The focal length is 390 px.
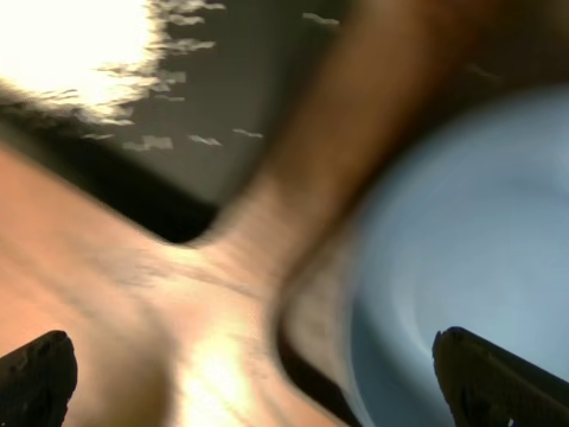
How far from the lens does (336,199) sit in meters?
0.223

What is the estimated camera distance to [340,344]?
23.5 centimetres

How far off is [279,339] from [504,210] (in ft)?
0.483

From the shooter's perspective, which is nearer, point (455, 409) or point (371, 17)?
point (455, 409)

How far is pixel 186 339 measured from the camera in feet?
0.779

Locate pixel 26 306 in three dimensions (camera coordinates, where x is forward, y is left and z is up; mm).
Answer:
(234, 167, -60)

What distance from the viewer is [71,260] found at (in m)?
0.229

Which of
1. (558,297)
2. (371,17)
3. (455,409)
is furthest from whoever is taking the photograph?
(558,297)

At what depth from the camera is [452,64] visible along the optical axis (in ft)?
0.691

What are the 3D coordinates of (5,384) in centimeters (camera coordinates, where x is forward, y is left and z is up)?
(6.9, 5.4, -3.3)

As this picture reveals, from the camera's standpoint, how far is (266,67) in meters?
0.209

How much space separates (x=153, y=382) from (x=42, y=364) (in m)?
0.181

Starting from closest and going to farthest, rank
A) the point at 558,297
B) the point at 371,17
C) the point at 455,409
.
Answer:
the point at 455,409
the point at 371,17
the point at 558,297

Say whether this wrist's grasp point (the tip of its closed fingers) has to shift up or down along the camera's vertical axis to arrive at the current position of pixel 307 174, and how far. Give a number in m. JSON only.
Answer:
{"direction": "up", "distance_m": 0.056}

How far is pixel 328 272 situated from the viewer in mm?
228

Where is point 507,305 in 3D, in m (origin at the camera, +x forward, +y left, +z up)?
(0.228, -0.126, -0.052)

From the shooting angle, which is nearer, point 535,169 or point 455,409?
point 455,409

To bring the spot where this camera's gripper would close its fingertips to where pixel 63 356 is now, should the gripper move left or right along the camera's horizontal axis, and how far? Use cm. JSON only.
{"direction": "left", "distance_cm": 4.6}

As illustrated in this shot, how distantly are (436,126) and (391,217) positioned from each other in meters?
0.055

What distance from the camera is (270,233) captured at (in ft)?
0.742

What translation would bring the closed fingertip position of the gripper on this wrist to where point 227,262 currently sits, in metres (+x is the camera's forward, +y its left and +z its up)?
(0.134, 0.026, 0.004)

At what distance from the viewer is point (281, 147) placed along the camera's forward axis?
0.218m

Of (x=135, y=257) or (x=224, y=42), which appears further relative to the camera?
(x=135, y=257)

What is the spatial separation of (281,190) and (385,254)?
0.230ft

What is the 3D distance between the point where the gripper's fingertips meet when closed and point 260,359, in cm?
15.6

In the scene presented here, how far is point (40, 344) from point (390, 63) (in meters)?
0.203

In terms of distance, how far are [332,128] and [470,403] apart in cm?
16.0
